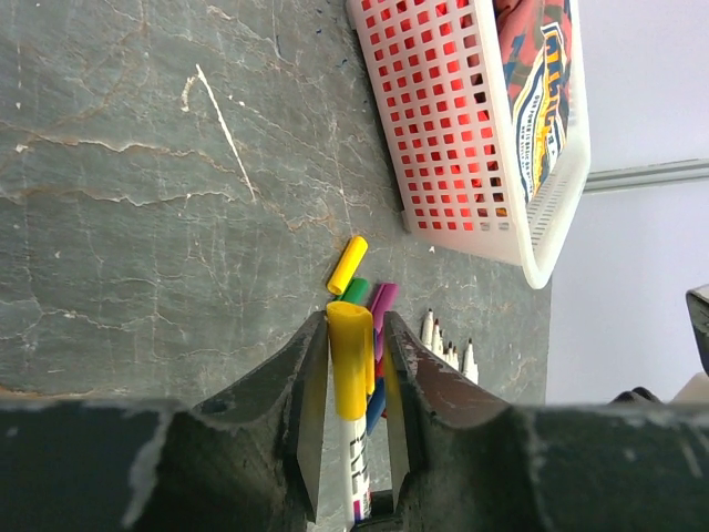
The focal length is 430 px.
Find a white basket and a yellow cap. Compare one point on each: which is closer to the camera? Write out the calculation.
White basket: pixel (427, 55), depth ≈ 26.4 cm
Yellow cap: pixel (350, 321), depth ≈ 13.7 cm
Compare the depths: 13.7 < 26.4
Closer to the camera: yellow cap
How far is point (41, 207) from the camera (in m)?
0.147
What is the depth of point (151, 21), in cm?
18.1
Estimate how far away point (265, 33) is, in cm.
23.5
